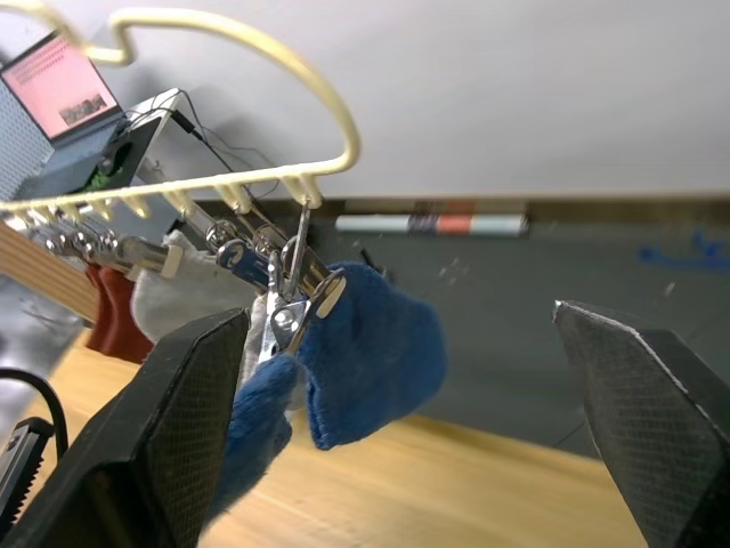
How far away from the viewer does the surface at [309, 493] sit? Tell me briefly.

About 0.360 m.

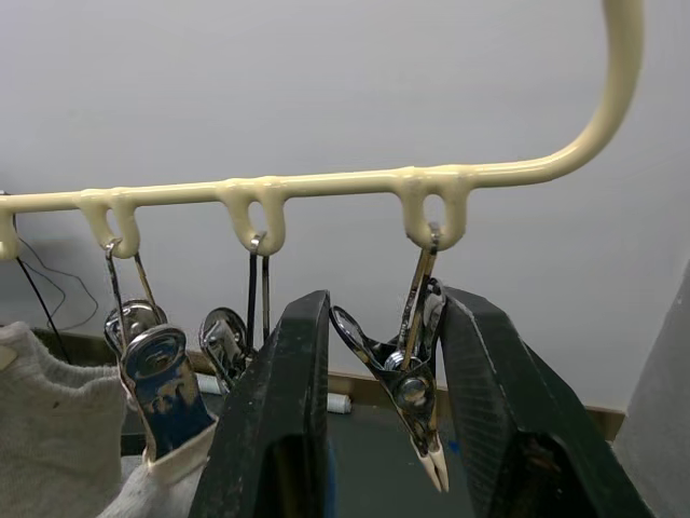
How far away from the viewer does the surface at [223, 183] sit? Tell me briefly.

About 0.121 m.

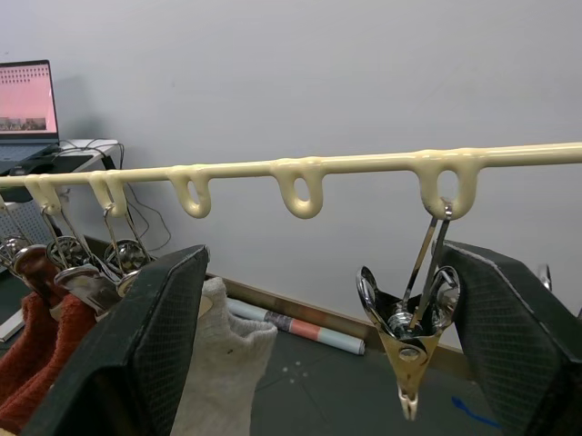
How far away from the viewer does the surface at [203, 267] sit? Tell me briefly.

About 0.102 m.

